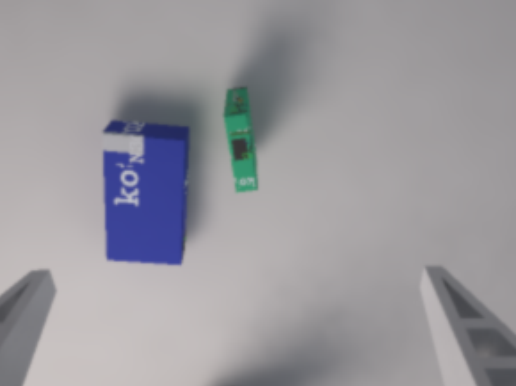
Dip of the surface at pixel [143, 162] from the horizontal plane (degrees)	0
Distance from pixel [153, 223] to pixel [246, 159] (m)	0.076
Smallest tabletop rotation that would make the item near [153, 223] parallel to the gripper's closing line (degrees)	83
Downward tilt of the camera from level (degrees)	67
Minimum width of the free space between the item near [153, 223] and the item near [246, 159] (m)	0.023
